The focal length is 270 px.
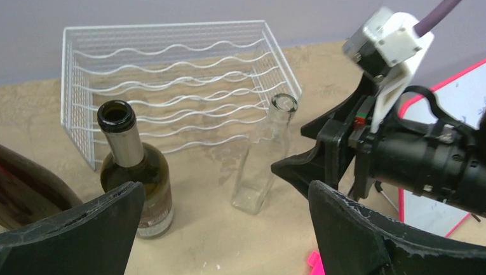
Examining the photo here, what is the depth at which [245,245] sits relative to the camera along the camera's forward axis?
0.457 meters

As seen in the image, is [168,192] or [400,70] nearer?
[400,70]

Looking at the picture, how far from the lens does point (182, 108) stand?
0.585 meters

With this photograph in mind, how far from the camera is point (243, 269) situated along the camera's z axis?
436 mm

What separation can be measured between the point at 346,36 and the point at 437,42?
0.245m

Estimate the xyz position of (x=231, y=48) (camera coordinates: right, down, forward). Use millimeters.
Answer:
(-24, -186, 574)

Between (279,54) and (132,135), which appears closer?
(132,135)

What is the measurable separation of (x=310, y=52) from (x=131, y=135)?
0.658 metres

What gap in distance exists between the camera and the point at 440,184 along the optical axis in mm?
201

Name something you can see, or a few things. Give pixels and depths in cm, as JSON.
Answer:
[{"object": "dark green bottle", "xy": [135, 170], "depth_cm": 27.0}]

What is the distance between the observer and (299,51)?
0.768 meters

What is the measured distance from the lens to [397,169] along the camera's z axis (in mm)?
214

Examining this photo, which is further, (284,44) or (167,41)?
(284,44)

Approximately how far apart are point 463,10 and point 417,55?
627 millimetres

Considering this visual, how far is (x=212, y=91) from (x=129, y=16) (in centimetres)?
22.3

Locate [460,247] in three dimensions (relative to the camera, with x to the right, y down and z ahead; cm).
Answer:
(4.9, 2.5, 6.2)

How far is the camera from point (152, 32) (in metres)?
0.500

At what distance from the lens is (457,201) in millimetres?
199
